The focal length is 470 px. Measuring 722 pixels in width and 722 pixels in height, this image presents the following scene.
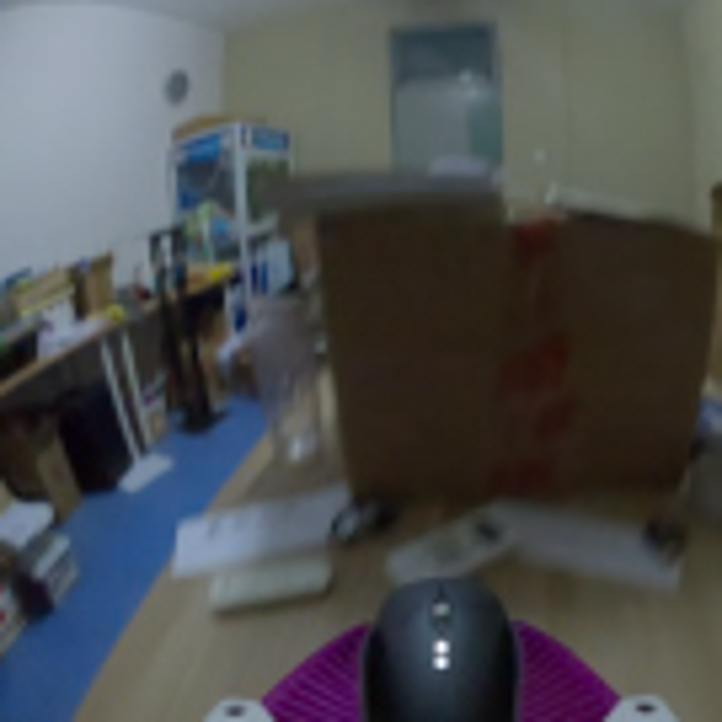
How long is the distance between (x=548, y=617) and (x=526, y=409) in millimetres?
206

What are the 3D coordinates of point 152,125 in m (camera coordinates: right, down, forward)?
(-1.648, -1.867, 2.956)

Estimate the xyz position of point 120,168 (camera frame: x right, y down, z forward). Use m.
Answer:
(-1.715, -1.415, 2.727)

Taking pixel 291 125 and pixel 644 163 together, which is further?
pixel 291 125

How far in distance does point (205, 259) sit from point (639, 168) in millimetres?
3418

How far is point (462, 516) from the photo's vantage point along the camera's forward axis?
46.9 cm

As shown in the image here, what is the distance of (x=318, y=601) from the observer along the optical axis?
1.234ft

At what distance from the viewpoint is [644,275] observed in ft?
1.268

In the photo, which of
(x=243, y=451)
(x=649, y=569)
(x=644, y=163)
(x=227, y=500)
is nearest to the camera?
(x=649, y=569)

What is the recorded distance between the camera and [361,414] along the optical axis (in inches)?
18.42

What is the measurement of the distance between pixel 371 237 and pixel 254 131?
3.405 m

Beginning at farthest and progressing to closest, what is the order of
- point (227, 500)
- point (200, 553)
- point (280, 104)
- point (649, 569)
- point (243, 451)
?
1. point (280, 104)
2. point (243, 451)
3. point (227, 500)
4. point (200, 553)
5. point (649, 569)

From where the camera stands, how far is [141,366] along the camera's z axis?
9.235ft

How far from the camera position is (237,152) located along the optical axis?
311.5 centimetres

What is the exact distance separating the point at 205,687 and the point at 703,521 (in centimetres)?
52.6

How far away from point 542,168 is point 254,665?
3791 mm

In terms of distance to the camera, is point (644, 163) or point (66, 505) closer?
point (66, 505)

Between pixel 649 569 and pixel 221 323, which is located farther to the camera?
pixel 221 323

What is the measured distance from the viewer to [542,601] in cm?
33.8

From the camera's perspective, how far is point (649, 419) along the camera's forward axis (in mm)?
434

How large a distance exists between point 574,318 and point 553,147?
138.53 inches

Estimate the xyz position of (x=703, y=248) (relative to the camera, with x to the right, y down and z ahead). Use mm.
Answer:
(332, -132, 369)

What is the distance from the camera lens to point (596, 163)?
10.327 feet
